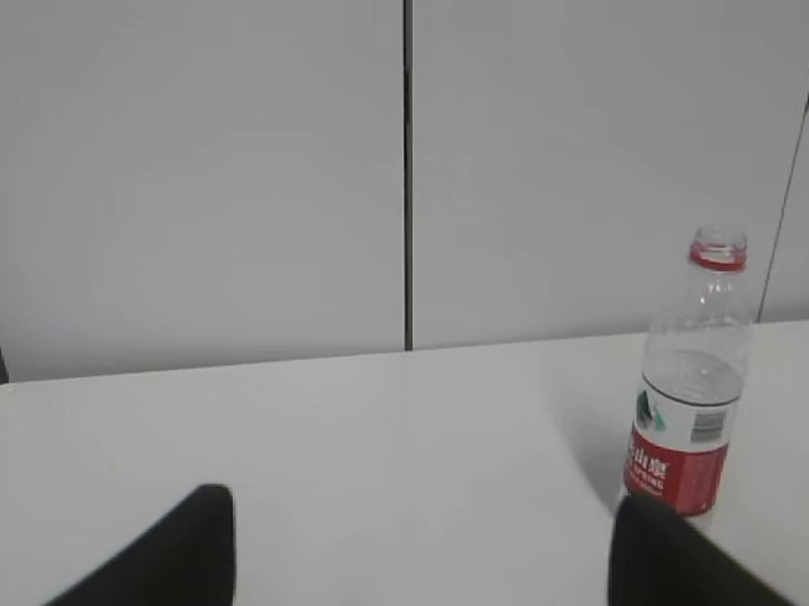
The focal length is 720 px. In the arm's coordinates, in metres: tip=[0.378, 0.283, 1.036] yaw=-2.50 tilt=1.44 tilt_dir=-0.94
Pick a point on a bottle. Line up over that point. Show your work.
Bottle: at (690, 391)
Where the gripper would land: below the picture
Offset right in the picture: about 0.160 m
Offset up in the picture: about 0.259 m
Picture right, in the arm's axes = (cos(yaw), sin(yaw)) = (cos(-2.50), sin(-2.50)) = (-0.801, -0.598)
Picture up, in the arm's axes = (-sin(yaw), cos(yaw)) = (0.598, -0.801)
Move = offset right * picture right + offset up * picture up = 0.160 * (-0.801, -0.598) + 0.259 * (0.598, -0.801) = (0.027, -0.303) m
Target = tip + move = (0.378, 0.283) + (0.027, -0.303) = (0.405, -0.020) m
Distance to move = sqrt(0.027^2 + (-0.303)^2) = 0.304 m
Lined up already (within 0.02 m)? 0.304 >= 0.02, so no
